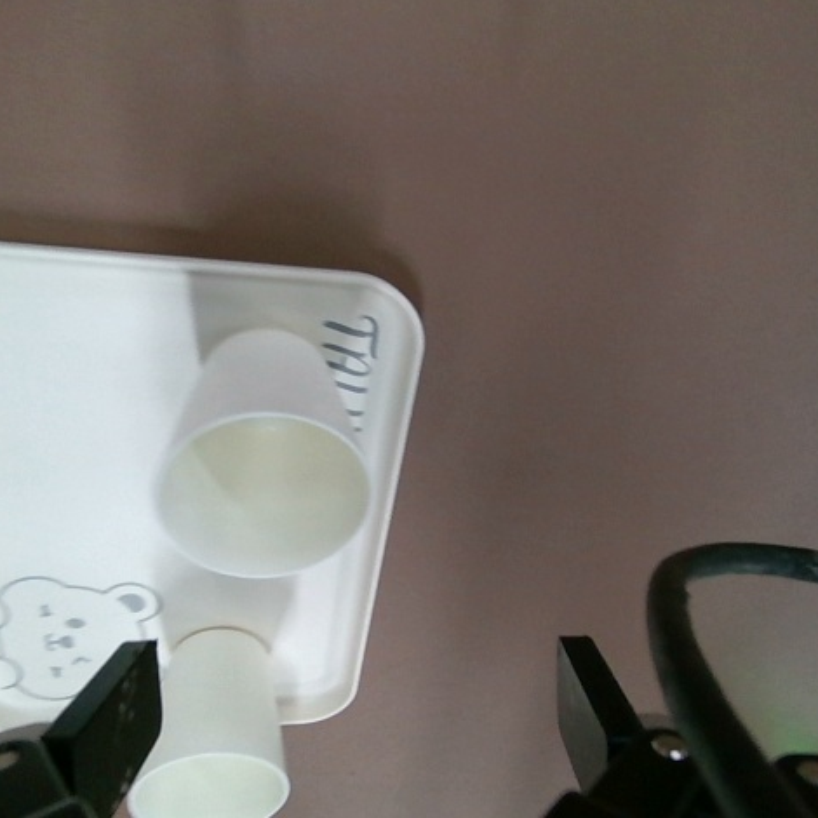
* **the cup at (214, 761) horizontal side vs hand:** left
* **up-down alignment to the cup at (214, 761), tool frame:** down: 5.7 inches
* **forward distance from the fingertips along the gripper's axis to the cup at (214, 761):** 6.5 inches
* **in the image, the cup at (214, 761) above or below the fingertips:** below
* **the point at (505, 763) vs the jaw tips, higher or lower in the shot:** lower
